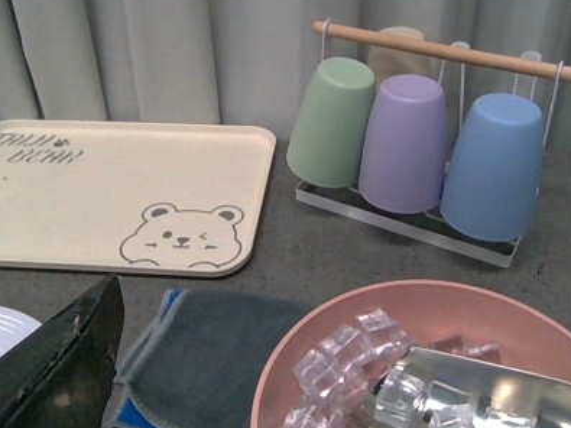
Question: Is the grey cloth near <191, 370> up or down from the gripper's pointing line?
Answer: down

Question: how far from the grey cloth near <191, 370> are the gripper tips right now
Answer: 35.2 centimetres

